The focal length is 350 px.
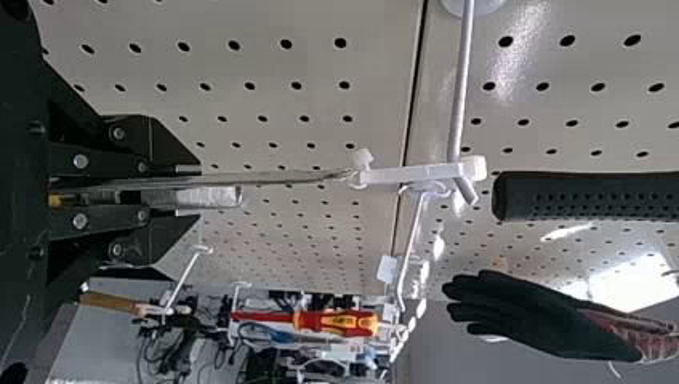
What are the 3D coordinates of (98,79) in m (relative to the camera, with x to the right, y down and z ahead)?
(-0.153, -0.071, 0.218)

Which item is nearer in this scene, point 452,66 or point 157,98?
point 452,66

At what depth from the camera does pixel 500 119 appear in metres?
0.216

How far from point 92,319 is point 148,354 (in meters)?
0.548

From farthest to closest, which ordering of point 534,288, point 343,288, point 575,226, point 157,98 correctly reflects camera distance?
point 343,288 > point 534,288 > point 575,226 > point 157,98

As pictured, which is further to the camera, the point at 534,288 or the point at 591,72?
the point at 534,288

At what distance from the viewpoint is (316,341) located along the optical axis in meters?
0.561

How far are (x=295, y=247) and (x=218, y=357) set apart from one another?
3.033 meters

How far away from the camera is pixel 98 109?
0.241 metres

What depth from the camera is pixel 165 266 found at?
22.85 inches

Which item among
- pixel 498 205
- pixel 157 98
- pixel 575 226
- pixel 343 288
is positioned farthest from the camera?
pixel 343 288

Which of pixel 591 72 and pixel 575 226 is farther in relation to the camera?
pixel 575 226

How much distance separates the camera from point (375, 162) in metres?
0.268

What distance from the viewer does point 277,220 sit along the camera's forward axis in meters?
0.374

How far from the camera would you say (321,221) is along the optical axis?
0.371 meters

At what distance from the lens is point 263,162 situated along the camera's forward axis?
282 millimetres

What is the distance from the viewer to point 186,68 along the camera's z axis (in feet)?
0.671

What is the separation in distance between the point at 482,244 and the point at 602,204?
248mm

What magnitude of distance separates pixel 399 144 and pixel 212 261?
15.57 inches

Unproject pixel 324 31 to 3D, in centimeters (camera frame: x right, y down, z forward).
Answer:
(-0.8, -8.2, 17.7)

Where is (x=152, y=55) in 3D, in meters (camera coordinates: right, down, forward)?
(-0.108, -0.078, 0.198)

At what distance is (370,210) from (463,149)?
12.0 cm

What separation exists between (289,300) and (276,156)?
7.189 feet
